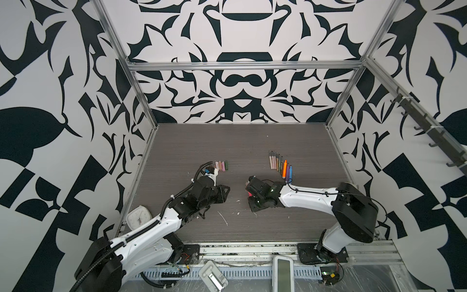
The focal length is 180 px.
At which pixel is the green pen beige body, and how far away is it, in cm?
(270, 153), 107.9 cm
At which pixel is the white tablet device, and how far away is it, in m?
(283, 266), 0.688 m
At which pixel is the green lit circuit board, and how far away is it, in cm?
(330, 275), 71.1 cm
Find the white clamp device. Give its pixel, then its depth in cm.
(209, 270), 69.9 cm
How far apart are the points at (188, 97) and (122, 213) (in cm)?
71.5
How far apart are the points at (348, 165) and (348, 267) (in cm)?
56.3
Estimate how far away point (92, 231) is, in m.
0.728
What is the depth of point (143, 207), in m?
0.833
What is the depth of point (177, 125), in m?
1.275
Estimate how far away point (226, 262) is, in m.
0.742
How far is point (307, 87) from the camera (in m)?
1.078
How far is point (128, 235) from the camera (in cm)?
46.6
